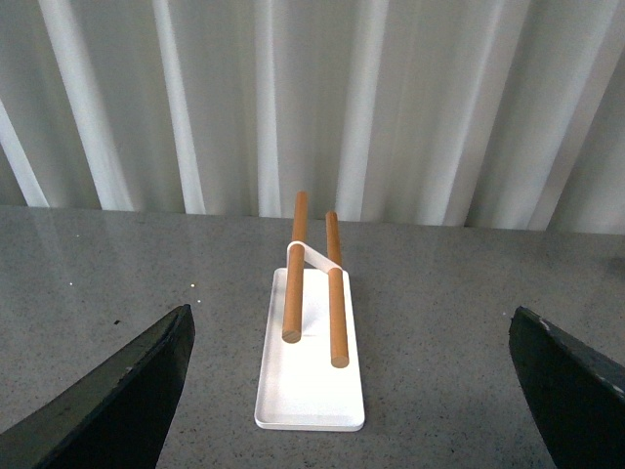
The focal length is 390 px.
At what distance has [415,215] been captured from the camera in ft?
2.50

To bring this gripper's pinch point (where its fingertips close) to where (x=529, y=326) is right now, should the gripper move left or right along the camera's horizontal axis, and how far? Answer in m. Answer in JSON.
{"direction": "right", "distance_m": 0.043}

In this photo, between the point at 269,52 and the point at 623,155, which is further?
the point at 623,155

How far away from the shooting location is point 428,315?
51.9cm

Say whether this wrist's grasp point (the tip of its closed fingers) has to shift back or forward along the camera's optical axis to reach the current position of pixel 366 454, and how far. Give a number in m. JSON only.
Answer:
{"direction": "forward", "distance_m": 0.251}

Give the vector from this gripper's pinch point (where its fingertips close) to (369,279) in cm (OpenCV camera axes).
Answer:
(7.7, 3.7, 48.1)

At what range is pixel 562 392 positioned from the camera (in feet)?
0.27

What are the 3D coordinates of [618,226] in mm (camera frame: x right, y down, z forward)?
(581, -28, 732)

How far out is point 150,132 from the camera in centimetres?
69.6

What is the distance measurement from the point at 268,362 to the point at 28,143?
0.58 m

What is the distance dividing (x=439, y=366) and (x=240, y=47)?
1.772ft

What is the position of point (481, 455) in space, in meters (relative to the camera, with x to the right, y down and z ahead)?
(0.156, 0.198, 0.356)

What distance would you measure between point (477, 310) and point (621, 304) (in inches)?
8.62

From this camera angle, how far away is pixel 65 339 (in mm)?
460

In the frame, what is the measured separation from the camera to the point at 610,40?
0.54m

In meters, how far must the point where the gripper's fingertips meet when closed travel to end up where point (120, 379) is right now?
0.05

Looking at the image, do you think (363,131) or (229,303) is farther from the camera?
(363,131)

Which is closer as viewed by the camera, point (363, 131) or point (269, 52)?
point (269, 52)

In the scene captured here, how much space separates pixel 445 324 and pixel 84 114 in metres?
0.64

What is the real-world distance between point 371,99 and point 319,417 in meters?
0.46

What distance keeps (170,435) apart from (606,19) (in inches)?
28.75

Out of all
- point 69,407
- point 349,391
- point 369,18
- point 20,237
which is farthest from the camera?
point 20,237

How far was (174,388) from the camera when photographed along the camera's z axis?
0.09 meters

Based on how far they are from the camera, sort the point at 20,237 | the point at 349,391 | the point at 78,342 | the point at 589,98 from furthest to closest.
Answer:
the point at 20,237 → the point at 589,98 → the point at 78,342 → the point at 349,391

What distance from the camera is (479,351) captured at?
46.8 centimetres

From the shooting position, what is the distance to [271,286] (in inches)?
21.93

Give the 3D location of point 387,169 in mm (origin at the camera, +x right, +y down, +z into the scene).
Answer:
(131, -125, 684)
